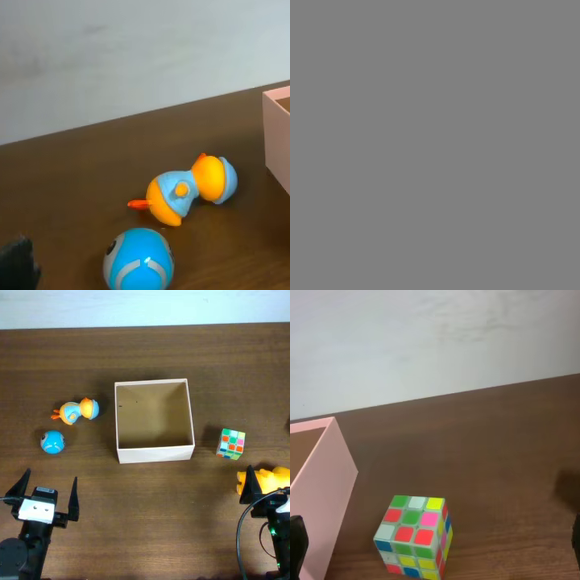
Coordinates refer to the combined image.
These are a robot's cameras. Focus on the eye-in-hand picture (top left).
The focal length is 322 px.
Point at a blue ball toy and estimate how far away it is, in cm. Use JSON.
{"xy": [138, 263], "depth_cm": 24.8}
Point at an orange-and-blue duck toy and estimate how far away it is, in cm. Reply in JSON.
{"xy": [191, 187], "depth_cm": 33.8}
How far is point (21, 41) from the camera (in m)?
0.529
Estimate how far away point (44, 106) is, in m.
0.589
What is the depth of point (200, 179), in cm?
34.9
